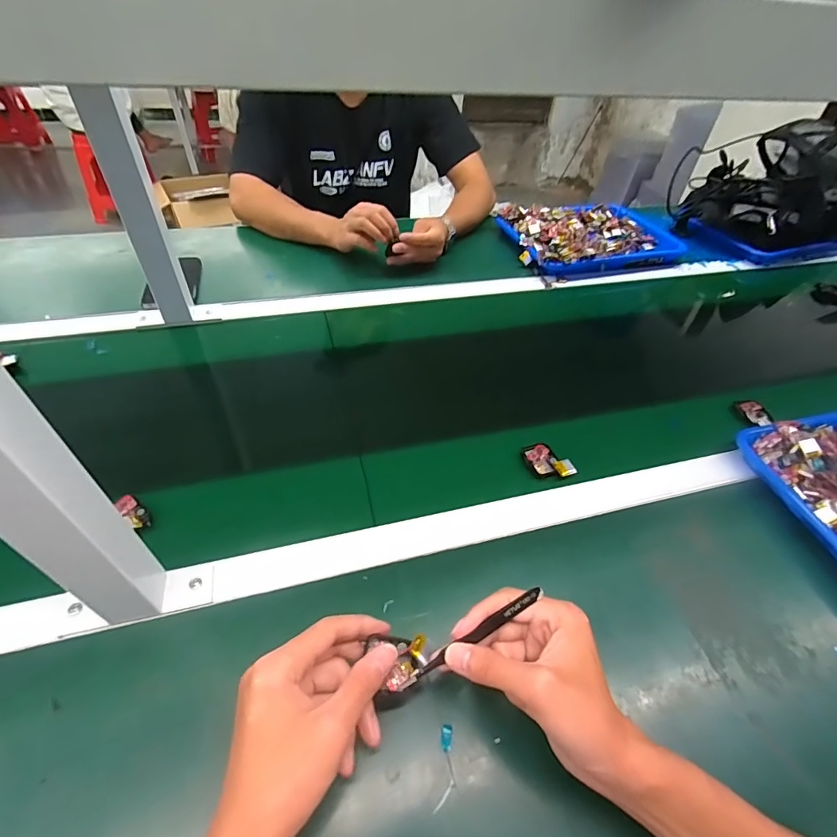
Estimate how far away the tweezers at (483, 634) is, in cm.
31.7
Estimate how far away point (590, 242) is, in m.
0.88
